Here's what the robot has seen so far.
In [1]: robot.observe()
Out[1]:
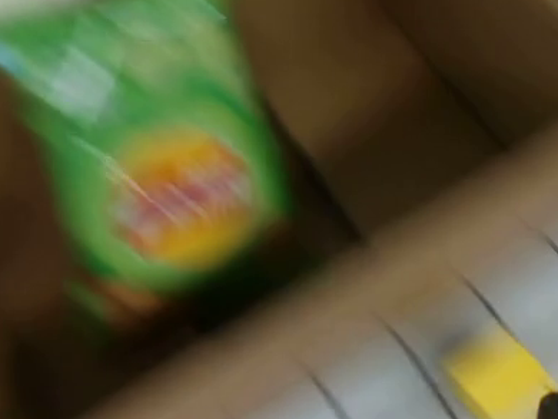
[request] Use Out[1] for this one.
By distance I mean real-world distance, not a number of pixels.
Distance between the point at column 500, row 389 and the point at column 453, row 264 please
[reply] Best guess: 0.076 meters.
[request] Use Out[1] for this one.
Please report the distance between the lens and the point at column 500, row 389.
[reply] Somewhere near 0.425 meters.
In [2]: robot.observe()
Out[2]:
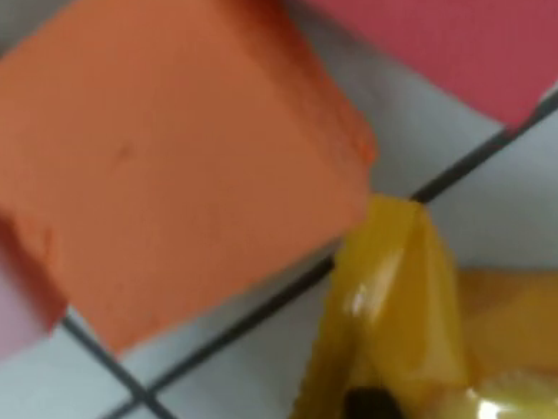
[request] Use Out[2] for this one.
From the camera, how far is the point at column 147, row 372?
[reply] Roughly 0.154 meters.
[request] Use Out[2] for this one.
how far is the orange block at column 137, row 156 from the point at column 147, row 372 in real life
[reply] The distance is about 0.064 meters.
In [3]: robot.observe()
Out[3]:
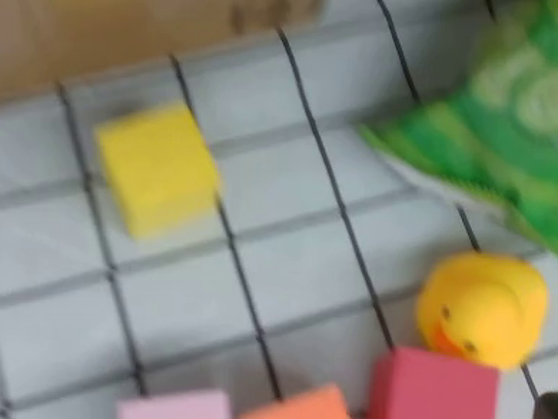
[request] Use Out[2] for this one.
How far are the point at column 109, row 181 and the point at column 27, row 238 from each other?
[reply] 0.013 meters or so.
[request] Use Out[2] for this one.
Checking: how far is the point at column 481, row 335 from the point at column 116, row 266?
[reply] Around 0.056 meters, point to point.
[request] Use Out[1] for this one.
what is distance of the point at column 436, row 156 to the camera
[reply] About 0.524 meters.
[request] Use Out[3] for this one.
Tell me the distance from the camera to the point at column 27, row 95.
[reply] Looks like 0.368 meters.
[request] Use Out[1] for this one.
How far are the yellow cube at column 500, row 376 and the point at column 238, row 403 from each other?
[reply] Estimated: 0.133 meters.
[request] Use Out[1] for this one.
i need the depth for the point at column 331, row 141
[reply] Estimated at 0.542 meters.
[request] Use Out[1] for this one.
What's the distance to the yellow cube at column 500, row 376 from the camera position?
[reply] Looks like 0.428 meters.
